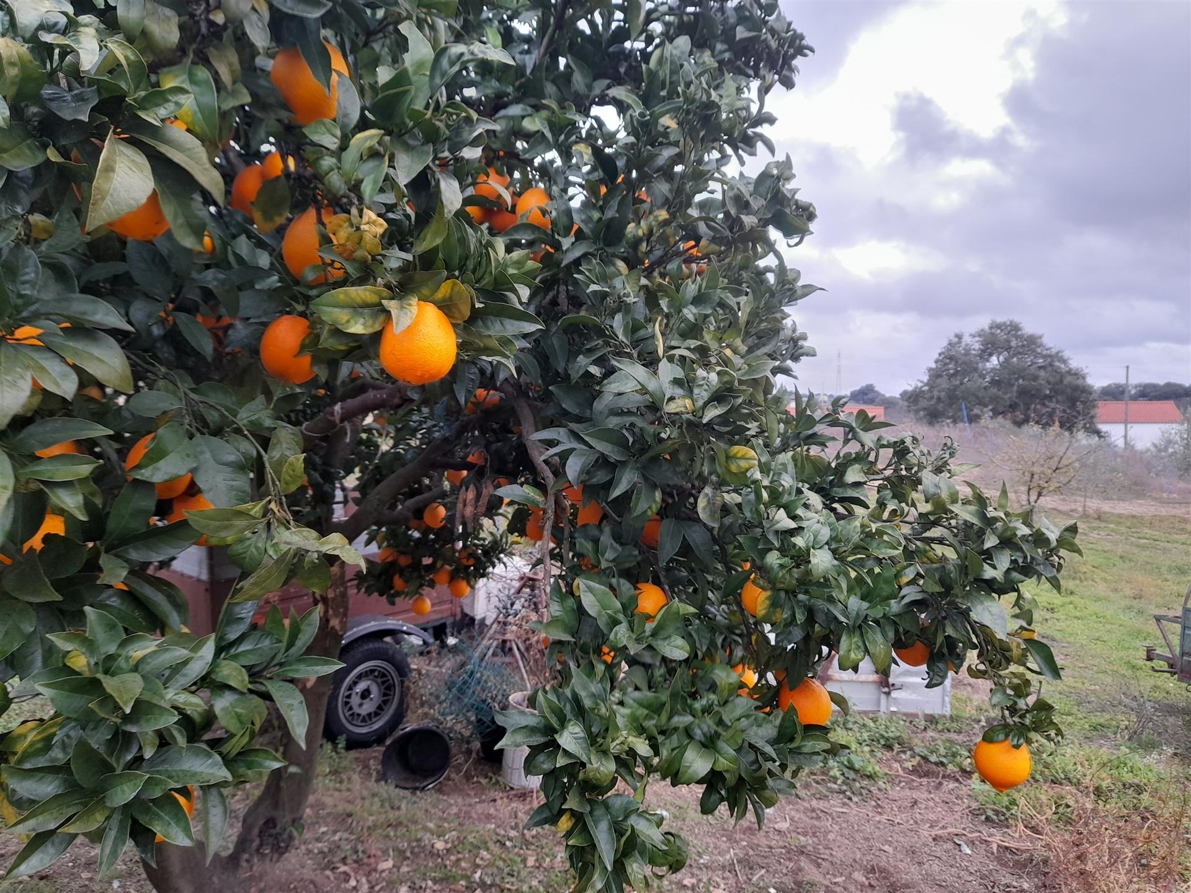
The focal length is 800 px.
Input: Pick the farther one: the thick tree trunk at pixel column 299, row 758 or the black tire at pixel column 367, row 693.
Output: black tire
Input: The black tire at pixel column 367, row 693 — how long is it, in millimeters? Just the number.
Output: 496
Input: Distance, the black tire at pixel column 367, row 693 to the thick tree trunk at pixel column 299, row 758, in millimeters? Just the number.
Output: 1235
